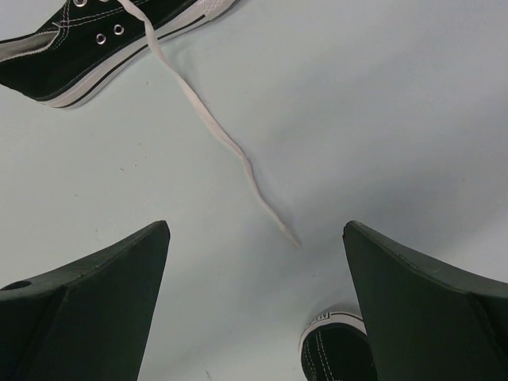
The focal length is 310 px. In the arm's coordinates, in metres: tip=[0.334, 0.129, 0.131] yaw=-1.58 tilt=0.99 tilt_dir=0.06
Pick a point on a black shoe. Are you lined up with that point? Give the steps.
Black shoe: pixel (336, 353)
Where the gripper would land if lowered straight down: (271, 225)
Offset right in the image ~ 0.047 m
Offset up in the image ~ -0.089 m
Image right, in the arm's axes = (cos(yaw), sin(yaw)) = (cos(-1.58), sin(-1.58)) = (-0.009, -1.000)
Image up, in the arm's axes = (-sin(yaw), cos(yaw)) = (1.000, -0.009)
Move = offset right * image right + offset up * image up = 0.047 * (-0.009, -1.000) + (-0.089) * (1.000, -0.009) = (-0.089, -0.046) m
Target = tip + move = (0.334, 0.129) + (-0.089, -0.046) = (0.245, 0.083) m
Distance to move = sqrt((-0.089)**2 + (-0.046)**2) = 0.100 m
Lined up (within 0.02 m)? 0.100 >= 0.02, so no
